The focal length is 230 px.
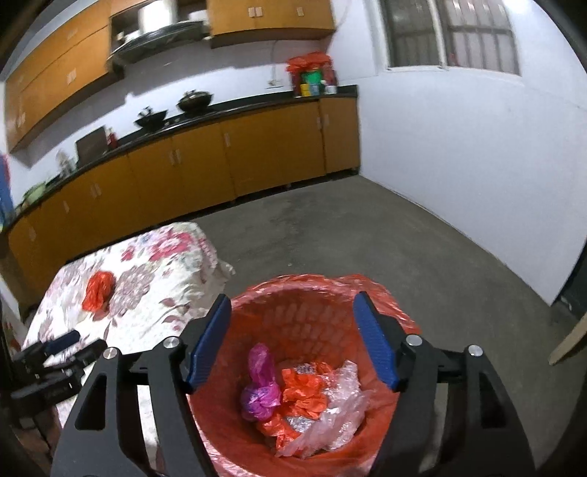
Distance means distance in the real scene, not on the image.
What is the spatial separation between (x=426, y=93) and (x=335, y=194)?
1.05 m

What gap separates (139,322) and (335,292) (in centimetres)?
30.9

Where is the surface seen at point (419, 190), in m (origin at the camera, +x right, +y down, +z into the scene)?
(0.893, -0.341, 1.399)

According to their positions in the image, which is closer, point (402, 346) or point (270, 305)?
point (402, 346)

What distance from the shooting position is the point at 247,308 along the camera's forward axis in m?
0.30

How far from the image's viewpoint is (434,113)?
40.16 inches

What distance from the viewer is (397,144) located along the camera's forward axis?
1.44 m

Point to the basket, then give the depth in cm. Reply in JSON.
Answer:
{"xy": [312, 312], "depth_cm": 33.9}

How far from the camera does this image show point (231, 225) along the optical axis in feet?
5.13

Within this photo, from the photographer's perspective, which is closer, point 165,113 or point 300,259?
point 300,259

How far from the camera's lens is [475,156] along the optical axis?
866mm

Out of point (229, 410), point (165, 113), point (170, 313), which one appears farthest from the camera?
point (165, 113)

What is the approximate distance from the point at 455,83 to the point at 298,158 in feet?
4.36

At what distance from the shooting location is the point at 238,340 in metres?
0.30

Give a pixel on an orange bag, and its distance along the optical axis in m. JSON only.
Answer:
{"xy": [303, 396], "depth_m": 0.296}

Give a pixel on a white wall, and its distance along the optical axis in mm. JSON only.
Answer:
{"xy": [477, 184], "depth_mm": 913}

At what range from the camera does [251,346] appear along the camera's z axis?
12.59 inches

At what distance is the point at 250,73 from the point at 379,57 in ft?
3.92

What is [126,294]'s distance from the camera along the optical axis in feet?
1.11

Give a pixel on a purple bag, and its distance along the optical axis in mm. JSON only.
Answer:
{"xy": [259, 389], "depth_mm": 286}

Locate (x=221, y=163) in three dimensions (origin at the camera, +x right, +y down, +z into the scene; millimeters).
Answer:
(-535, -567, 1582)

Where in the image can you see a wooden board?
(567, 341)

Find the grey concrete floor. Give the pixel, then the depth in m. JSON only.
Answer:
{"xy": [367, 239], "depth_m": 1.224}
